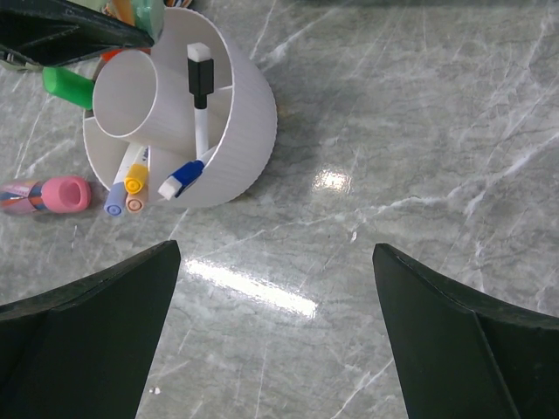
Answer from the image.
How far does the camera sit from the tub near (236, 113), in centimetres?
About 23.0 centimetres.
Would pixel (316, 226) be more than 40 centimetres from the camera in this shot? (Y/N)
N.
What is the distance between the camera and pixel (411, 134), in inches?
About 10.7 inches.
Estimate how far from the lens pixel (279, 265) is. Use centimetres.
About 30.9 centimetres.
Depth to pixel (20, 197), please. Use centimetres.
About 40.1 centimetres.
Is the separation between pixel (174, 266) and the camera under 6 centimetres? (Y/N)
N.
